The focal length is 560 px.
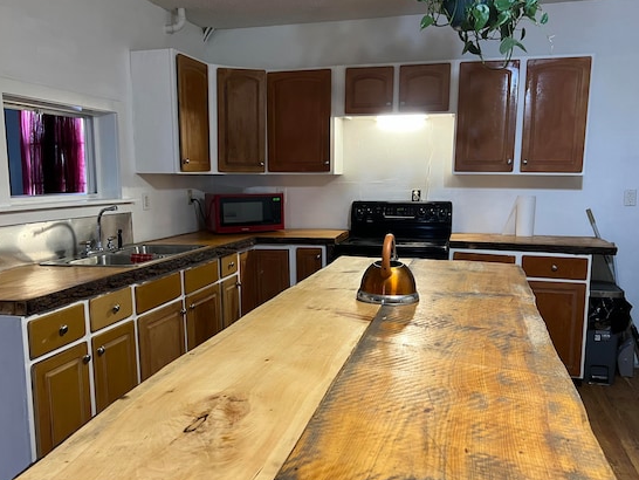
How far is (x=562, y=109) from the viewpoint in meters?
3.58

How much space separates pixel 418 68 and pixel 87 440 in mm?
3356

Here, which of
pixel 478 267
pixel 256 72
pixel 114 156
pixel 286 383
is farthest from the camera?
pixel 256 72

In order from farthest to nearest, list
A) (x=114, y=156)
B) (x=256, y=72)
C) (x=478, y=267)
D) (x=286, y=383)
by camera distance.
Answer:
(x=256, y=72)
(x=114, y=156)
(x=478, y=267)
(x=286, y=383)

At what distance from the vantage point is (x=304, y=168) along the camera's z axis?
4018 mm

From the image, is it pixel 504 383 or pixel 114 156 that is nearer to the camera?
pixel 504 383

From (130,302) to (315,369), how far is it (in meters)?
1.56

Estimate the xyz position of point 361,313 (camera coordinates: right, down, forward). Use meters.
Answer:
(0.13, 0.22, 1.70)

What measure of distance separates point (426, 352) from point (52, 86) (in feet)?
7.88

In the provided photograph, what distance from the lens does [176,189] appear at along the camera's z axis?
157 inches

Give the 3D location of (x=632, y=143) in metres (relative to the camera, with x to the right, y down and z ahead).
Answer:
(2.07, -0.64, 3.77)

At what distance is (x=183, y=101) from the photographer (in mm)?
3511

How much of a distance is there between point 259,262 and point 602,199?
7.78 ft

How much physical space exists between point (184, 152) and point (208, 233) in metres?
0.77

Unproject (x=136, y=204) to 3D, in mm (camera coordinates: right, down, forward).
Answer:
(-1155, -225, 3490)

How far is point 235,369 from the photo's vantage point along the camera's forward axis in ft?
4.02

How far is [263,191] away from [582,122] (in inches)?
90.2

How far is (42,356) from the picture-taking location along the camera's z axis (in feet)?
6.47

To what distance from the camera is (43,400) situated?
6.50 ft

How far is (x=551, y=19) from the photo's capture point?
3.81 meters

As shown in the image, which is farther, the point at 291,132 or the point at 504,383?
the point at 291,132

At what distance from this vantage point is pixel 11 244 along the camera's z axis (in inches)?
99.8

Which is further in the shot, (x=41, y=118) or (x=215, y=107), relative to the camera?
(x=215, y=107)
